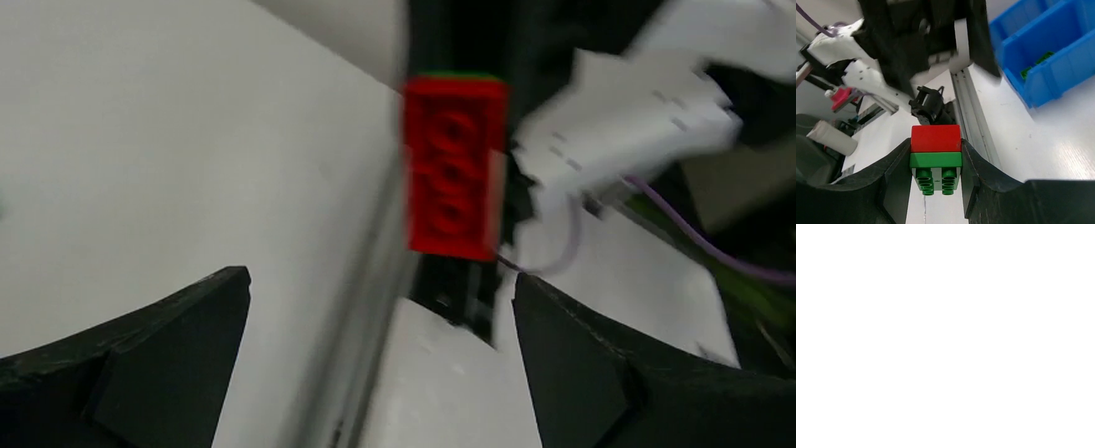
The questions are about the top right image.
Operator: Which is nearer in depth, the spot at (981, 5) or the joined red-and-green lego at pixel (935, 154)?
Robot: joined red-and-green lego at pixel (935, 154)
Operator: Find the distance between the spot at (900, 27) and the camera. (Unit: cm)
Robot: 22.7
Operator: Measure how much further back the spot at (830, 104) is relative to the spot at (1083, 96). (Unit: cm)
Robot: 207.4
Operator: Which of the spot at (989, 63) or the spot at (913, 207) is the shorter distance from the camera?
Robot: spot at (989, 63)
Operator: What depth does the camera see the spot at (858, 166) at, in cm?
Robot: 82.2
